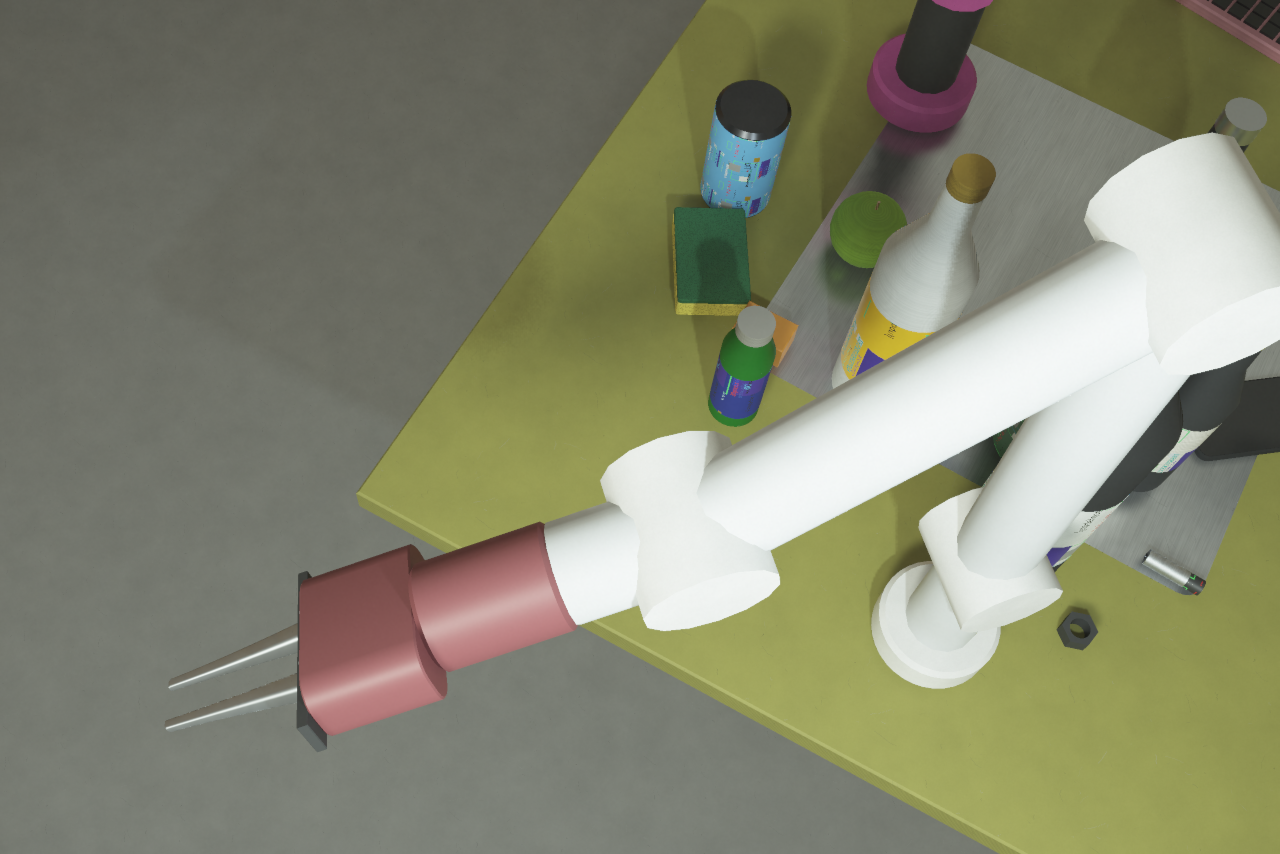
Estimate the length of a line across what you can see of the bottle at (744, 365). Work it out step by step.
Actual span ≈ 4.2 cm
Endpoints: (718, 359), (769, 372)
Apparent span = √((769 - 718)² + (372 - 359)²) = 53 px
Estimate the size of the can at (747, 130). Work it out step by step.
Actual span ≈ 11.7 cm
Endpoints: (728, 207), (760, 81)
Apparent span = √((760 - 728)² + (207 - 81)²) = 130 px
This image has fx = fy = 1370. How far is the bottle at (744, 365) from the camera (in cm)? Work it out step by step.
Depth = focal length · actual span / apparent span = 1370 · 4.2 / 53 = 108.6 cm
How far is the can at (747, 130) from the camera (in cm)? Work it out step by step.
Depth = focal length · actual span / apparent span = 1370 · 11.7 / 130 = 123.3 cm
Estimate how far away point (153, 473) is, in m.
2.10
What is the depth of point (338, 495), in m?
2.10
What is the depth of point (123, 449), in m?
2.11
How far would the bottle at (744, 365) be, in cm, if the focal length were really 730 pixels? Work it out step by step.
Depth = focal length · actual span / apparent span = 730 · 4.2 / 53 = 57.8 cm
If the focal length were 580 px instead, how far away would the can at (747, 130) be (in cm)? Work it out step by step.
Depth = focal length · actual span / apparent span = 580 · 11.7 / 130 = 52.2 cm
